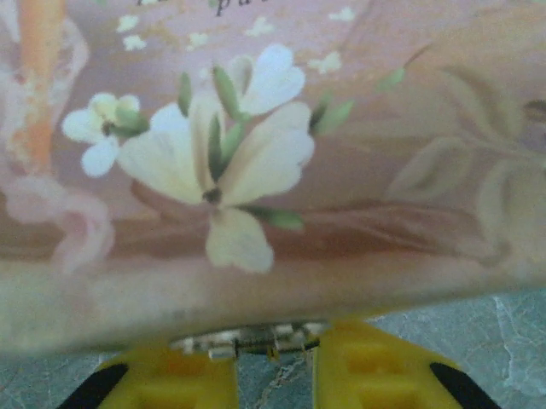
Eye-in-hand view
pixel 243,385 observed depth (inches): 4.5
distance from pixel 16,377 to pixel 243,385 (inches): 3.3
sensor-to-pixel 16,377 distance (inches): 4.8
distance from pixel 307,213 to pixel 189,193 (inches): 0.9
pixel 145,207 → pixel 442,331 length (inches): 4.1
